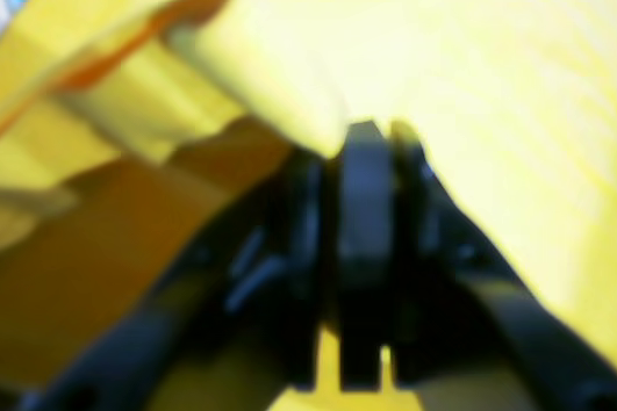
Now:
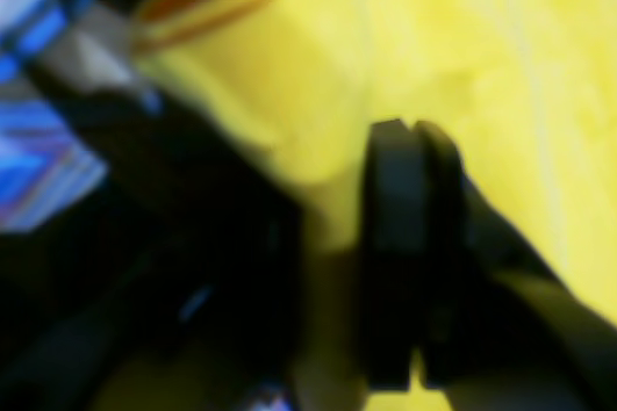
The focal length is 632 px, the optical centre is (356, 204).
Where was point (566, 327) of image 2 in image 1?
on the gripper
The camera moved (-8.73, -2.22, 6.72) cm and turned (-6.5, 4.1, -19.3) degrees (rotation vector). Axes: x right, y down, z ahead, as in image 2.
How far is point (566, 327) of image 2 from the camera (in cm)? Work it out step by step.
In image 1: it moves with the camera, so can't triangulate
Depth by eye ≈ 7.4 cm
